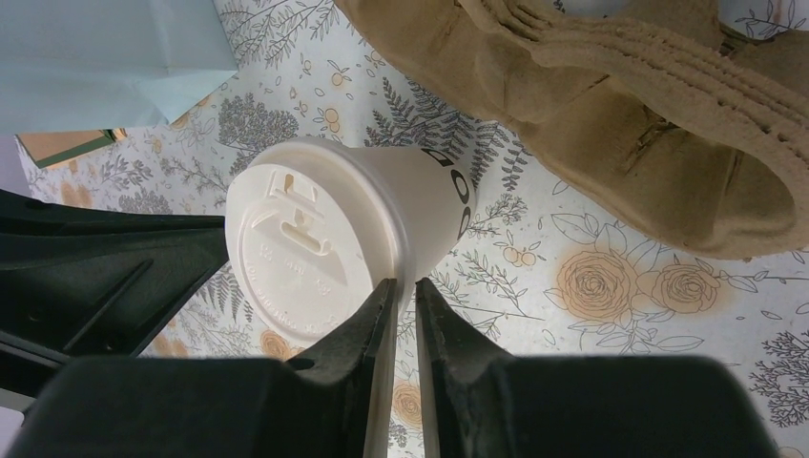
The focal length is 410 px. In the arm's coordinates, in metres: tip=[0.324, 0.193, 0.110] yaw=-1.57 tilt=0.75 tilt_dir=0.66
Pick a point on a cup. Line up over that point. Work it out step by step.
Cup: at (346, 217)
Spot straight below the gripper: (502, 215)
Error right in the image ≈ -0.018 m
Error up in the image ≈ 0.026 m
Image right, in the arm's axes = (cos(yaw), sin(yaw)) = (cos(-1.57), sin(-1.57)) = (0.001, -1.000)
Image up, in the arm's axes = (-sin(yaw), cos(yaw)) = (1.000, 0.001)
Move = error right × image right + error up × image up = -0.018 × (0.001, -1.000) + 0.026 × (1.000, 0.001) = (0.026, 0.018) m
Target = tip + move = (0.324, 0.193) + (0.026, 0.018) = (0.350, 0.211) m
Length of the move = √(0.026² + 0.018²) = 0.032 m
Lined up already (within 0.02 m)? 0.032 ≥ 0.02, so no
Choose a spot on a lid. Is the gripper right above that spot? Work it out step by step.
Lid: at (301, 272)
Spot straight below the gripper: (502, 215)
Error right in the image ≈ -0.044 m
Error up in the image ≈ -0.001 m
Image right, in the arm's axes = (cos(yaw), sin(yaw)) = (cos(-1.57), sin(-1.57)) = (0.001, -1.000)
Image up, in the arm's axes = (-sin(yaw), cos(yaw)) = (1.000, 0.001)
Move = error right × image right + error up × image up = -0.044 × (0.001, -1.000) + (-0.001) × (1.000, 0.001) = (-0.001, 0.044) m
Target = tip + move = (0.324, 0.193) + (-0.001, 0.044) = (0.323, 0.237) m
Length of the move = √((-0.001)² + 0.044²) = 0.044 m
Lined up (within 0.02 m)? 0.044 ≥ 0.02, so no
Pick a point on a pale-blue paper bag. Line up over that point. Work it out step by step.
Pale-blue paper bag: at (114, 62)
Spot straight below the gripper: (502, 215)
Error right in the image ≈ -0.217 m
Error up in the image ≈ 0.089 m
Image right, in the arm's axes = (cos(yaw), sin(yaw)) = (cos(-1.57), sin(-1.57)) = (0.001, -1.000)
Image up, in the arm's axes = (-sin(yaw), cos(yaw)) = (1.000, 0.001)
Move = error right × image right + error up × image up = -0.217 × (0.001, -1.000) + 0.089 × (1.000, 0.001) = (0.089, 0.217) m
Target = tip + move = (0.324, 0.193) + (0.089, 0.217) = (0.413, 0.410) m
Length of the move = √(0.089² + 0.217²) = 0.235 m
Lined up already (within 0.02 m)? 0.235 ≥ 0.02, so no
